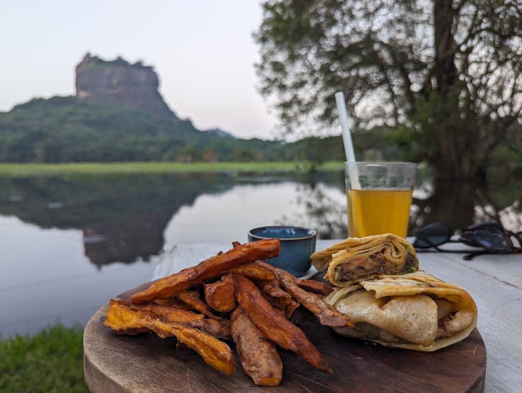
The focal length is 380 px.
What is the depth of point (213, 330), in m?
0.251
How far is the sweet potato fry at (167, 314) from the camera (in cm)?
26.4
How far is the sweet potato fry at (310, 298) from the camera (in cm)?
25.8
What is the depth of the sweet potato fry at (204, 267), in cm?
26.6
